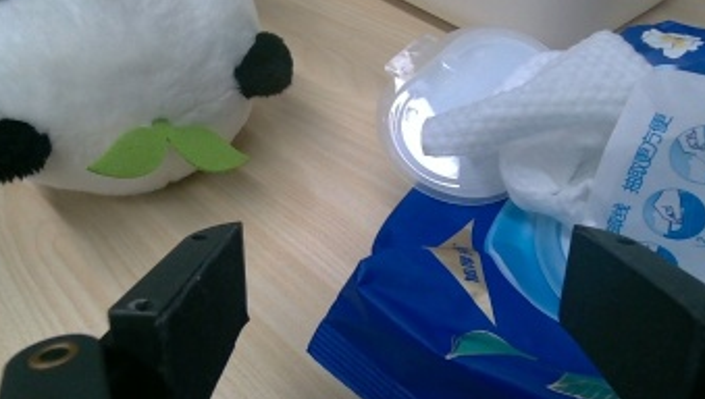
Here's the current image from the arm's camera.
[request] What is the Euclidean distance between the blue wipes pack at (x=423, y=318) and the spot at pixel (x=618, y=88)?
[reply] 3.2 inches.
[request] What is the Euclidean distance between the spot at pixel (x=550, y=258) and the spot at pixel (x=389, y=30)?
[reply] 8.4 inches.
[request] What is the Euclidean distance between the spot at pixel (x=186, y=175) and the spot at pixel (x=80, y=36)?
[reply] 3.1 inches.
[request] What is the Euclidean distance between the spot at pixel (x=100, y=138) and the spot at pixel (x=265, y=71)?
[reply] 2.7 inches.
